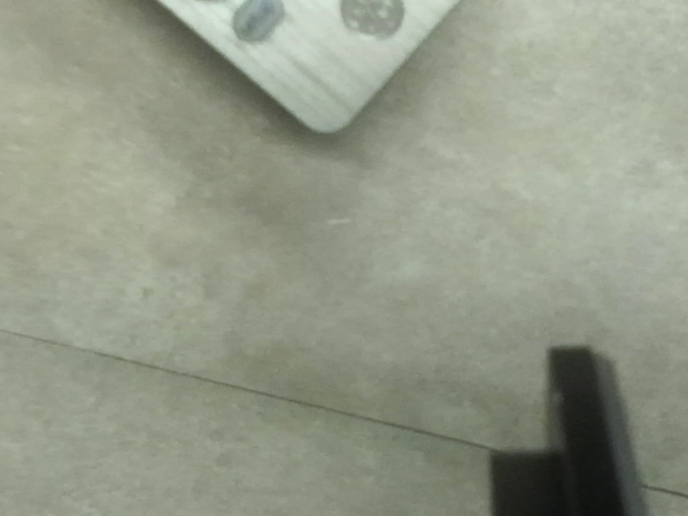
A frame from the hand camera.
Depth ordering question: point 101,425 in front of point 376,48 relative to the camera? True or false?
False
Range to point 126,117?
Roughly 255 millimeters.
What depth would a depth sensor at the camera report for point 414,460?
293 millimeters, roughly.
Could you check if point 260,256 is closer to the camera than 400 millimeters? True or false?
True
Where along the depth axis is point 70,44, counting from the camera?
Looks like 249 millimeters.
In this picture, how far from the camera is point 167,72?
251 millimeters or so.
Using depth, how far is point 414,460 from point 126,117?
The distance is about 103 millimeters.
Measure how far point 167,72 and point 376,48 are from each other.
About 50 millimeters, straight-line.
